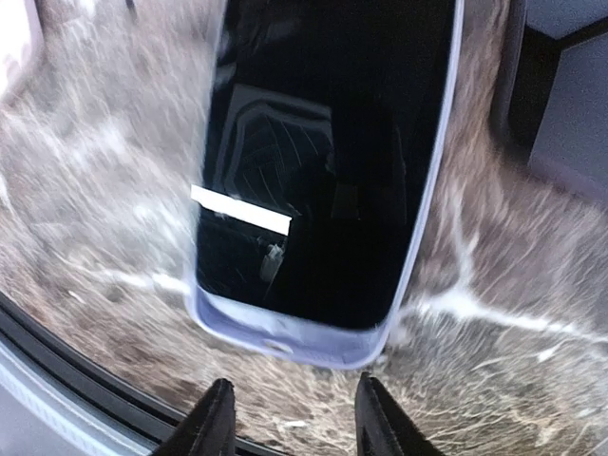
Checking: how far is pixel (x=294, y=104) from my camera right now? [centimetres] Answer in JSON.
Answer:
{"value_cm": 10.4}
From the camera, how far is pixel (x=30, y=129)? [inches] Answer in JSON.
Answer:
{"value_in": 5.1}
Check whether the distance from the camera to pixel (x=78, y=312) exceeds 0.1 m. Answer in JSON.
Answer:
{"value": true}
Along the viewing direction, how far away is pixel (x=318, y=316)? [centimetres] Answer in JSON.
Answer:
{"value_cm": 11.8}
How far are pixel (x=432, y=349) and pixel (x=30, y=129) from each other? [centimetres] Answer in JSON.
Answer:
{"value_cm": 22.2}
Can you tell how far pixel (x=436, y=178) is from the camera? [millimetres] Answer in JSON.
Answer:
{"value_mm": 103}
